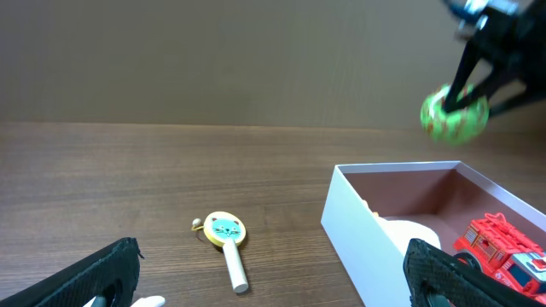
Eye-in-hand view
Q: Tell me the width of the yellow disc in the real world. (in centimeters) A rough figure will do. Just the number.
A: 5
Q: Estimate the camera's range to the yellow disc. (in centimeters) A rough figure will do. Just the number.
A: 32
